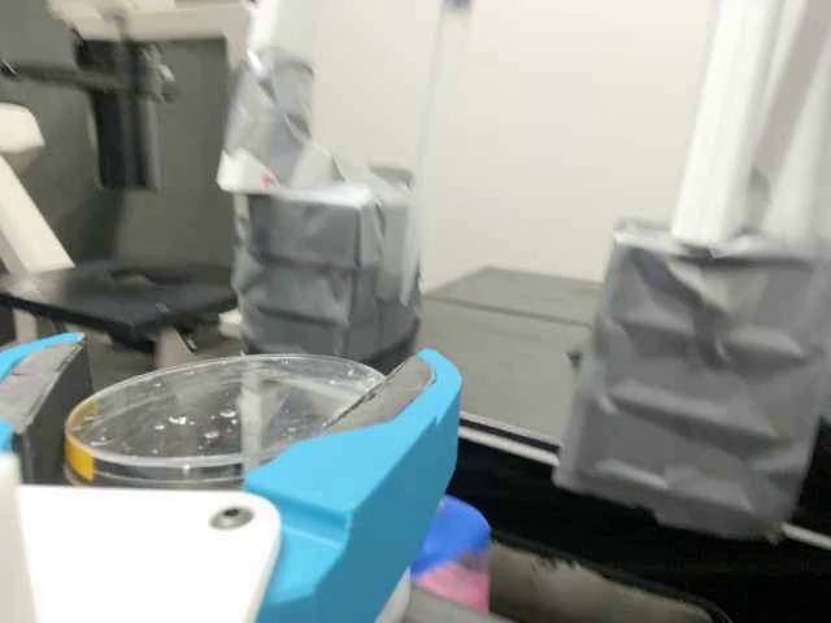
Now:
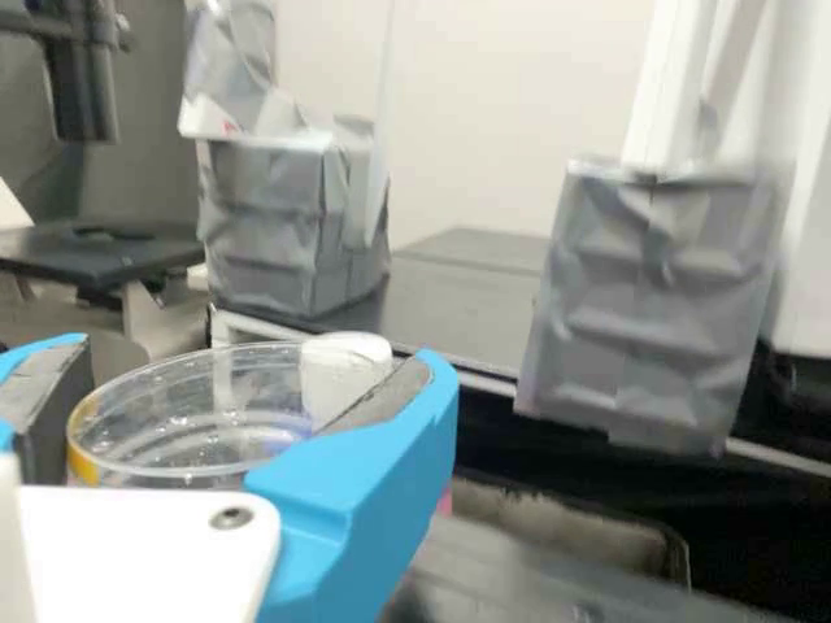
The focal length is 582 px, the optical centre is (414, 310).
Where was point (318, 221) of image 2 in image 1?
[352, 274]
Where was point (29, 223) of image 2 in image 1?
[67, 265]
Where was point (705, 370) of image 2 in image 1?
[762, 453]
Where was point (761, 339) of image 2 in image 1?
[824, 423]
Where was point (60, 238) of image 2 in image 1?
[96, 280]
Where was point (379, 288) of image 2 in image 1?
[410, 337]
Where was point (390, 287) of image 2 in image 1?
[420, 335]
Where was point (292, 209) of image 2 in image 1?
[327, 262]
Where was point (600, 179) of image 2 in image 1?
[648, 251]
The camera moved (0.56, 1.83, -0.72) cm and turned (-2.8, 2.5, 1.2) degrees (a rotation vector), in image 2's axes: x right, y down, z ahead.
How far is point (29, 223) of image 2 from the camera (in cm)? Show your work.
Same point in image 1: (67, 265)
Lens distortion: small
Without the rotation = (67, 265) rotated by (2.8, -2.5, -1.2) degrees = (29, 242)
Parallax in y = 242 − 223 = 19 px
Pixels from centre = 242 − 310 = -68 px
Depth = (focal length × move down − pixels from centre × move ahead) ÷ parallax = (582 × 1.83 − (-68) × (-0.72)) ÷ 19 = (1065.06 − 48.96) ÷ 19 = 1016.1 ÷ 19 = 53.5 cm
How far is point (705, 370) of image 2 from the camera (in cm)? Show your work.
Same point in image 1: (762, 453)
Lens distortion: small
Without the rotation = (762, 453) rotated by (2.8, -2.5, -1.2) degrees = (728, 413)
Parallax in y = 413 − 370 = 43 px
Pixels from centre = 413 − 310 = 103 px
Depth = (focal length × move down − pixels from centre × move ahead) ÷ parallax = (582 × 1.83 − 103 × (-0.72)) ÷ 43 = (1065.06 − (-74.16)) ÷ 43 = 1139.22 ÷ 43 = 26.5 cm
